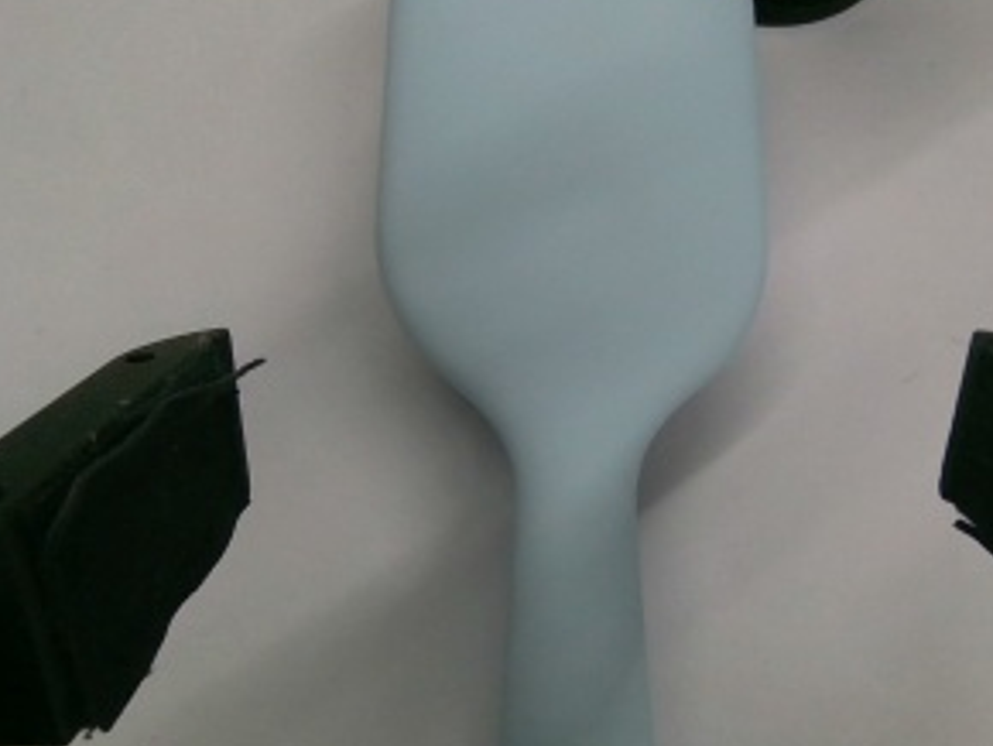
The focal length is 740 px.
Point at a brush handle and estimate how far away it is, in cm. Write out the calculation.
Pixel: (580, 723)
Endpoints: (515, 610), (642, 610)
Apparent span = 642 - 515 = 127 px
Real span ~ 2.1 cm
Distance = focal length * real span / apparent span = 740 * 2.1 / 127 = 12.2 cm
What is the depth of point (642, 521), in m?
0.149
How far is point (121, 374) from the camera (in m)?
0.078
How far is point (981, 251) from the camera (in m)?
0.179
